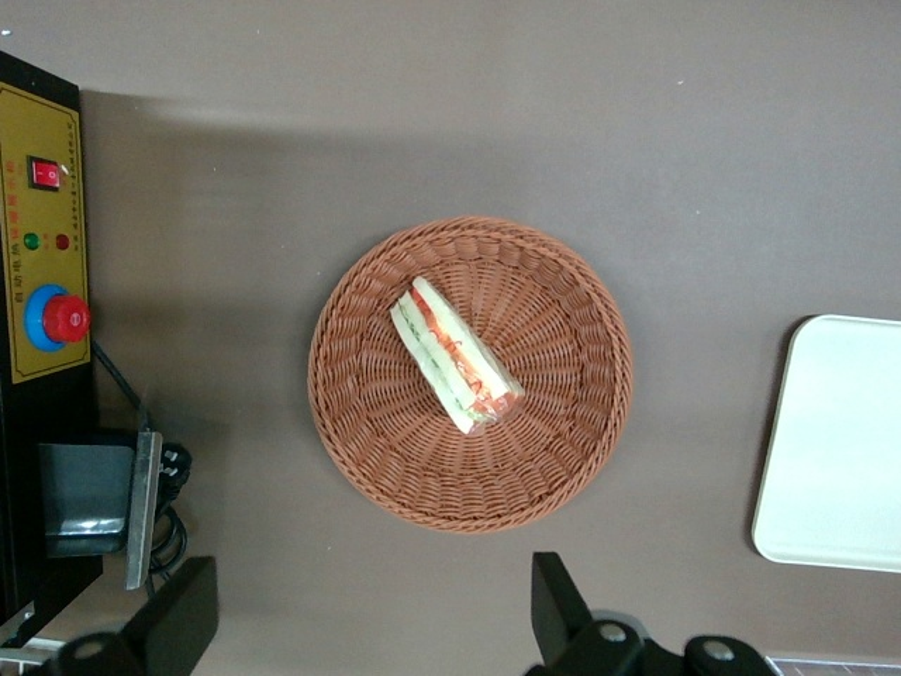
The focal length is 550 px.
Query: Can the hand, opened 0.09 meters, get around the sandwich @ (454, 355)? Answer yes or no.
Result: yes
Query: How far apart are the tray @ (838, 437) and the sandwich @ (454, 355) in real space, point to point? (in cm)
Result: 42 centimeters
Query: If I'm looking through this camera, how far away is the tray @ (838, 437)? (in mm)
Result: 561 millimeters
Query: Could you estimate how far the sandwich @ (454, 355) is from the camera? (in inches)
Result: 18 inches
